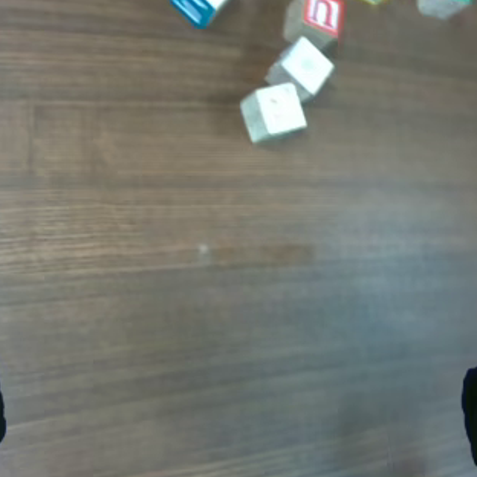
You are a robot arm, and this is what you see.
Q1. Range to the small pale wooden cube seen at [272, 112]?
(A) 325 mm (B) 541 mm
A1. (A)

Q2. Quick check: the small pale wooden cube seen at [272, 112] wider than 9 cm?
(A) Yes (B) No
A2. (B)

